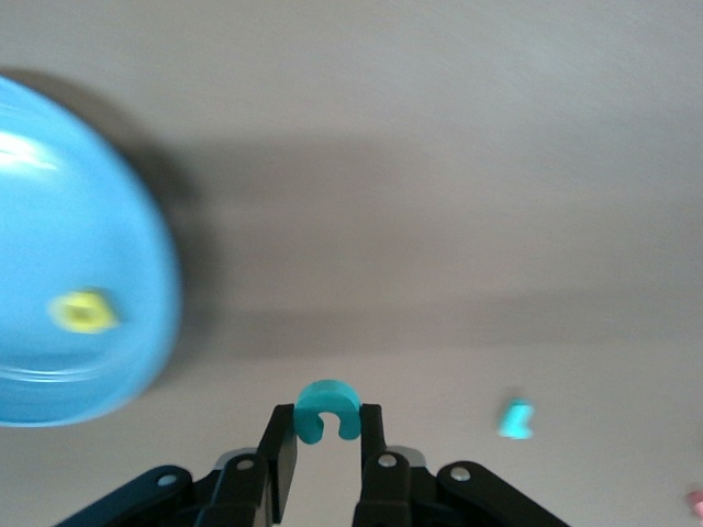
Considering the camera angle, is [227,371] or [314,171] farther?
[227,371]

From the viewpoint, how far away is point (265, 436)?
0.444 ft

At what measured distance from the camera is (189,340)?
0.842ft

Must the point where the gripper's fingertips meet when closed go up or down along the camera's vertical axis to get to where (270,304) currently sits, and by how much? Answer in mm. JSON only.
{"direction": "up", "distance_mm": 41}

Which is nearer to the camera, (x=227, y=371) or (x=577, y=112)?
(x=577, y=112)

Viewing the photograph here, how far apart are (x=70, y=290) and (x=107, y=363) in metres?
0.049

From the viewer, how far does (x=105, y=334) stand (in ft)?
0.814

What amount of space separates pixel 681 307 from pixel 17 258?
0.379 meters

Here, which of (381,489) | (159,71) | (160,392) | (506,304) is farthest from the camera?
(160,392)

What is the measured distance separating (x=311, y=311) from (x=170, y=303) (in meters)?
0.081

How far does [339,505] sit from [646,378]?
0.223 meters

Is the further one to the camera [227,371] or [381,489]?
[227,371]

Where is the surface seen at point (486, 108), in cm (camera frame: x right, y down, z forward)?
(6.4, -7.9, 20.8)

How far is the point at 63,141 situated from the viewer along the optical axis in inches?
8.14

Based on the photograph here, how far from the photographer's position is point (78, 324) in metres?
0.241

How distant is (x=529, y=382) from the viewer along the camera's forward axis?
0.874 feet

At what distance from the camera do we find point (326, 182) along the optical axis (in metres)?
0.222

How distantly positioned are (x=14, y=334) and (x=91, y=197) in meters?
0.105

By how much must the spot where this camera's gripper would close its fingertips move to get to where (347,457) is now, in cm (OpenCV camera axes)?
(0.5, 6.6, 12.4)

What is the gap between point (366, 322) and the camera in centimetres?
25.2

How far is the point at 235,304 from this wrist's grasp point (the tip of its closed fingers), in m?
0.110

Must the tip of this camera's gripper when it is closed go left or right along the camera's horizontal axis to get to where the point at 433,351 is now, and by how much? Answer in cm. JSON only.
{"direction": "right", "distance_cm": 5.8}

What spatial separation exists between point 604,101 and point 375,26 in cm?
11.7

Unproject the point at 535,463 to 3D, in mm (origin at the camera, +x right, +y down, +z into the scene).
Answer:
(124, 134, 290)

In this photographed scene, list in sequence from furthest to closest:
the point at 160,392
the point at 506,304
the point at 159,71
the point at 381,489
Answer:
the point at 160,392, the point at 506,304, the point at 159,71, the point at 381,489

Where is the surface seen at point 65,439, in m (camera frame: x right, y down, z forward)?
(-0.196, 0.116, 0.286)

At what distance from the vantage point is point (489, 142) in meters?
0.214
